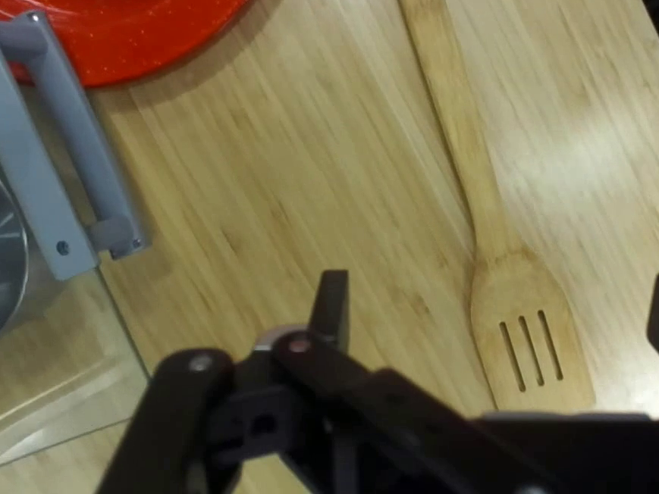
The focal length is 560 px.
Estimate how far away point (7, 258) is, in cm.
31.0
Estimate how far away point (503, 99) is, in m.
0.327
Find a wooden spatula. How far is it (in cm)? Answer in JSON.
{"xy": [526, 339], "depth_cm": 34.0}
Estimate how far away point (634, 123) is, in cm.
32.8
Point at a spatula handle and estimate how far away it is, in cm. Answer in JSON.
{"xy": [469, 157], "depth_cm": 32.0}
